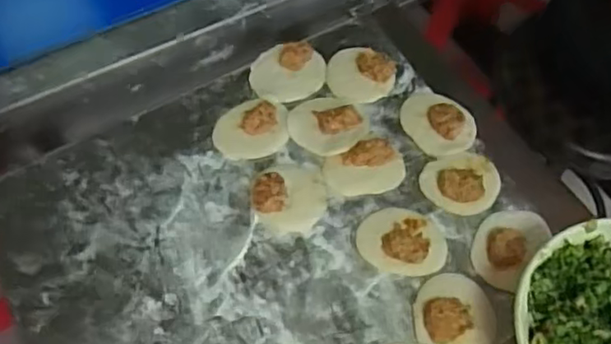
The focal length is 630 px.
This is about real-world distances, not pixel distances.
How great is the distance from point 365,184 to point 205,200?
188 mm

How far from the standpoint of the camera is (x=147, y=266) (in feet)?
2.255

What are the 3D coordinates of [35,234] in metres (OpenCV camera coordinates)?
(-0.310, 0.072, 0.721)

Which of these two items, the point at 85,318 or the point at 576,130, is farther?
the point at 576,130

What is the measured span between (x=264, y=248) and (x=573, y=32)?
0.556 meters

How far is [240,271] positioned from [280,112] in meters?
0.209

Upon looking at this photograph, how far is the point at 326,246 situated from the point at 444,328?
0.506 ft

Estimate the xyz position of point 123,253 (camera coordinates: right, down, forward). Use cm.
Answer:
(-20.2, 9.1, 69.6)

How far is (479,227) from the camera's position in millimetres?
701

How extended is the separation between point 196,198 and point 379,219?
0.213 meters

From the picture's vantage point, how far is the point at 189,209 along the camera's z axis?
0.722 metres

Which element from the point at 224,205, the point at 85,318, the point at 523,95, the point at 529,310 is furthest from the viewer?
the point at 523,95

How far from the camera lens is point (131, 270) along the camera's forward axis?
2.241ft

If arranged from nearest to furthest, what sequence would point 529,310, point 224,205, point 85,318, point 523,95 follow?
point 529,310 < point 85,318 < point 224,205 < point 523,95

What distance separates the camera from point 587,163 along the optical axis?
3.065 feet

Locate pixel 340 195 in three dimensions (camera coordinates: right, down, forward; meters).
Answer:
(0.040, 0.027, 0.732)

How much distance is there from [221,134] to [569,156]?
1.744ft

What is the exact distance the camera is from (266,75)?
812 millimetres

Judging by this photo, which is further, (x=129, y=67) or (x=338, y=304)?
(x=129, y=67)

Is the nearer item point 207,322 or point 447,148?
point 207,322

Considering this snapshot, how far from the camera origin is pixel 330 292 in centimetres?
67.2

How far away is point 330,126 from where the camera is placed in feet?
2.492

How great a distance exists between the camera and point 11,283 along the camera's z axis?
0.691m
